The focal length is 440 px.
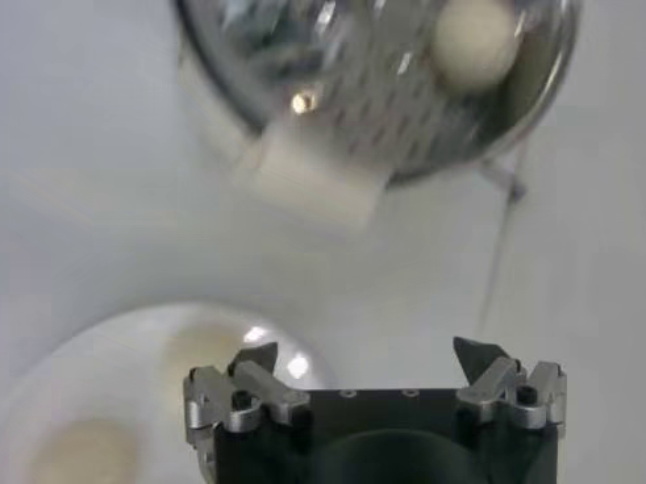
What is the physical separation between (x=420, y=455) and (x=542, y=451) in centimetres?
4.1

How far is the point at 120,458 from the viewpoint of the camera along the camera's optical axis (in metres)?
0.405

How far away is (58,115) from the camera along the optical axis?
397 mm

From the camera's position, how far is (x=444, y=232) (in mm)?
529

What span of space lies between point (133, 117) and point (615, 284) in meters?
0.678

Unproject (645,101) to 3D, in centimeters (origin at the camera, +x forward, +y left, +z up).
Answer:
(64.9, -50.7, 22.0)

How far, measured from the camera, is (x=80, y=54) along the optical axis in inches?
15.87

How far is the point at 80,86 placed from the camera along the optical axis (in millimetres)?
403

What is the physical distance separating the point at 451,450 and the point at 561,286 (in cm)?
55.2

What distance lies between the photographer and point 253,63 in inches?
11.91

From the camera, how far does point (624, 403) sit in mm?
631

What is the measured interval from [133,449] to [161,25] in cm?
40.1

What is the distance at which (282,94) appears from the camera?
30.8cm

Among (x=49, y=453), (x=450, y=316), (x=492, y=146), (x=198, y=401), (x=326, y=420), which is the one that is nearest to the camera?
(x=326, y=420)

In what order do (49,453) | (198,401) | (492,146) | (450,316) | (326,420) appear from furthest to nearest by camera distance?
(450,316) > (49,453) > (492,146) > (198,401) > (326,420)

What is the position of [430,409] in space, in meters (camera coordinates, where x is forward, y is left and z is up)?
(0.150, -0.038, -0.059)

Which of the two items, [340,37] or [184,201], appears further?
[184,201]

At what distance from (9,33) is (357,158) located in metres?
0.330

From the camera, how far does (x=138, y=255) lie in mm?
417

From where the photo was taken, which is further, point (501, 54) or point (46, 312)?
point (46, 312)

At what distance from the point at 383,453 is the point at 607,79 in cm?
71.1

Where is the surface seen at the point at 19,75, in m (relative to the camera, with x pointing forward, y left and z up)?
(0.388, 0.260, 0.143)

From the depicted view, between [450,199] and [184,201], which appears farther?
[450,199]
